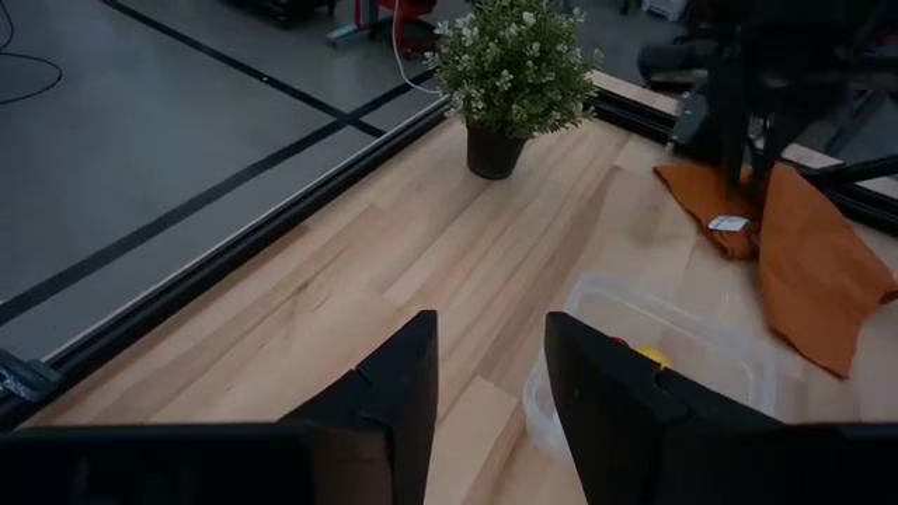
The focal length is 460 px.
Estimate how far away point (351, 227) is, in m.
0.513
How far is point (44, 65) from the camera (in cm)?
228.0
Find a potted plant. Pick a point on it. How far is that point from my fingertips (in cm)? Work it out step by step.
Where the fingertips would meet: at (494, 336), depth ~ 11.0 cm
Potted plant: at (512, 69), depth ~ 46.9 cm
Ahead = object depth - fingertip depth = 46.9 - 11.0 = 35.9 cm
Right of the fingertips ~ 5.2 cm
Down from the fingertips ~ -21.3 cm
Straight-line distance = sqrt(ahead**2 + right**2 + down**2) = sqrt(35.9**2 + 5.2**2 + (-21.3)**2) = 42.1 cm
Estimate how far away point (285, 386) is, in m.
0.377
